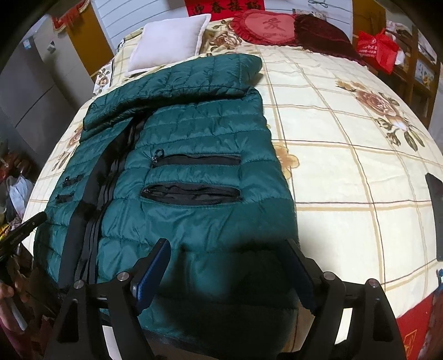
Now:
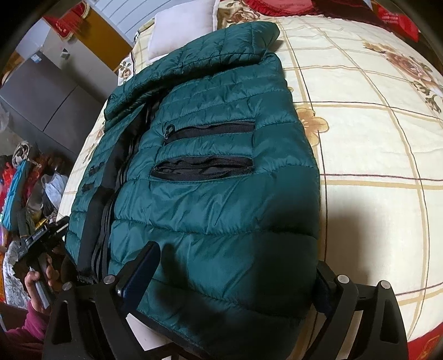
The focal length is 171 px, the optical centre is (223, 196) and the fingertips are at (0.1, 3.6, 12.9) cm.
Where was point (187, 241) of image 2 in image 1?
[189, 258]
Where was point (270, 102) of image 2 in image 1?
[254, 141]
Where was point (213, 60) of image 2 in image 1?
[202, 90]
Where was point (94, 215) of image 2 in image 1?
[76, 231]
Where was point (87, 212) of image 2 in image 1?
[68, 226]
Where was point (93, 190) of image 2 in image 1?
[73, 204]
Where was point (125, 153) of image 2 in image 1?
[107, 169]
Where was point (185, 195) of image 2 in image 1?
[183, 218]
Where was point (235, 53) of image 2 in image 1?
[223, 87]
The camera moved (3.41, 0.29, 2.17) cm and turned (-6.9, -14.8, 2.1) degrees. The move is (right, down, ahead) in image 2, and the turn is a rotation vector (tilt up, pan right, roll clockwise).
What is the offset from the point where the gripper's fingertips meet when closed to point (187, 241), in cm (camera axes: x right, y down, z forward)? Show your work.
Same point in image 1: (189, 258)
Lens distortion: small
With the camera's turn undone = (189, 258) rotated by (6.9, 14.8, -2.1) degrees = (236, 235)
Parallax in x = 236 - 187 = 49 px
Pixels from centre = 236 - 223 = 13 px
Depth = (focal length * move right - pixels from centre * move ahead) / parallax = (171 * 3.41 - 13 * 2.17) / 49 = (583.11 - 28.21) / 49 = 554.9 / 49 = 11.3 cm
Right of the camera = (x - centre x) * depth / focal length = (187 - 223) * 11.3 / 171 = -2.4 cm
Down from the camera = (y - centre y) * depth / focal length = (241 - 196) * 11.3 / 171 = 3.0 cm
Offset = (right, down, depth) - fingertips = (-2.4, 3.0, 11.3) - (0.1, 3.6, 12.9) = (-2.5, -0.6, -1.6) cm
If I closed now, would that point be between the fingertips? maybe
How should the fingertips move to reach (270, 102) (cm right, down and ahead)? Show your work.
Same point in image 1: (254, 141)
Lens distortion: too large to triangulate
Estimated depth ~ 14.0 cm
Right of the camera ~ 4.4 cm
Down from the camera ~ -8.9 cm
Offset = (right, down, depth) - fingertips = (4.4, -8.9, 14.0) - (0.1, 3.6, 12.9) = (4.3, -12.5, 1.1) cm
If I closed now, would that point be between the fingertips? no
